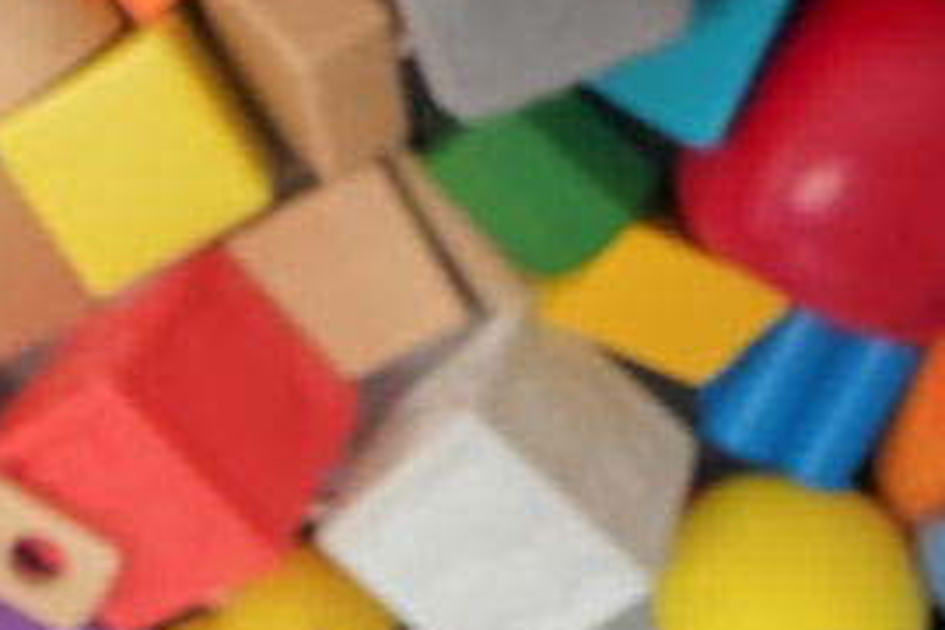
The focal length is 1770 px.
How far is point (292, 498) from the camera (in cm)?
38.8
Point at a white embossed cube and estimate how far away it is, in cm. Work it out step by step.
Location: (509, 502)
Edge pixels: (406, 624), (631, 380)
Apparent span = √((631 - 406)² + (624 - 380)²) = 332 px
Physical span ≈ 7.6 cm
Depth = focal length · physical span / apparent span = 1770 · 7.6 / 332 = 40.5 cm
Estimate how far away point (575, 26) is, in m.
0.337
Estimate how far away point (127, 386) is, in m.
0.369
